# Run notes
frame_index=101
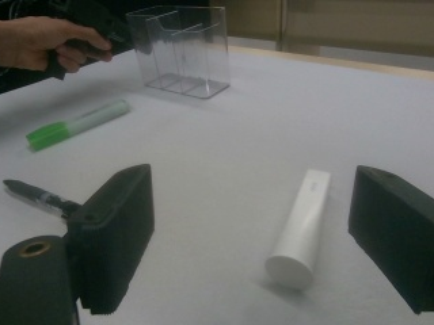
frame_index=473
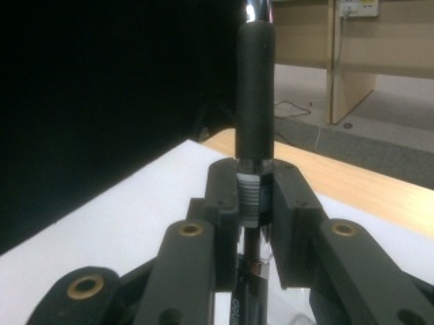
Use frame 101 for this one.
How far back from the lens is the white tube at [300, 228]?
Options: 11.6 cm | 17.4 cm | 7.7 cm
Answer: 17.4 cm
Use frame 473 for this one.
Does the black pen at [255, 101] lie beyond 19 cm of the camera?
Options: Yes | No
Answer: No
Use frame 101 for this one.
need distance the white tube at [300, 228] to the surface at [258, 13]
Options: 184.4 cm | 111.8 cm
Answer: 184.4 cm
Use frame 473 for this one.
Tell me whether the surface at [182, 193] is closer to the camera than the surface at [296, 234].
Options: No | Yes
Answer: No
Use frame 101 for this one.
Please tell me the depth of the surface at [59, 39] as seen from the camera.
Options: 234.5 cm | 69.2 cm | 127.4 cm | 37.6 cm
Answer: 37.6 cm
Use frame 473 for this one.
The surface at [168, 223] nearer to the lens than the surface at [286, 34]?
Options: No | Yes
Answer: Yes
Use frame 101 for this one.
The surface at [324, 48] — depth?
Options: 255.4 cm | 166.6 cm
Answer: 166.6 cm
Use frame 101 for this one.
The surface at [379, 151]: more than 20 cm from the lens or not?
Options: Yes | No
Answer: Yes
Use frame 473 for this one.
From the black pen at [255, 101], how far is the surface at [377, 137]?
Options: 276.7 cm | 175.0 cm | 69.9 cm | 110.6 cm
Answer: 175.0 cm
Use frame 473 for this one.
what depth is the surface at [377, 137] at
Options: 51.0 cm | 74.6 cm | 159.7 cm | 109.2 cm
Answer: 159.7 cm
